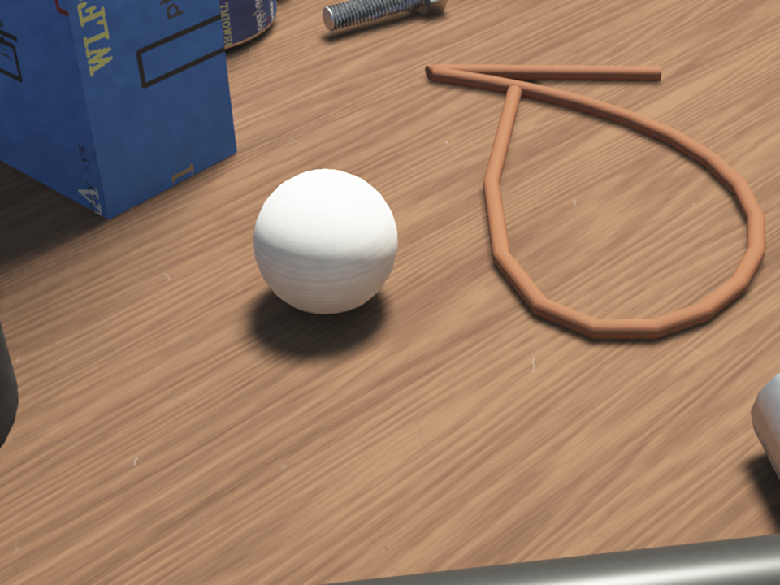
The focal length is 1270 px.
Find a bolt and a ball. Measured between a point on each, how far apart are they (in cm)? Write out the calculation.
Bolt: pixel (375, 10), depth ~ 50.7 cm
Ball: pixel (325, 241), depth ~ 33.1 cm
Gap in the image plane ~ 10.0 cm
Depth gap = 50.7 - 33.1 = 17.6 cm
Distance = sqrt(gap in the image plane**2 + depth gap**2) = sqrt(10.0**2 + 17.6**2) = 20.2 cm
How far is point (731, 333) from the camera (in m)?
0.34
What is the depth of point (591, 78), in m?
0.47
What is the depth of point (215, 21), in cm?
40.4
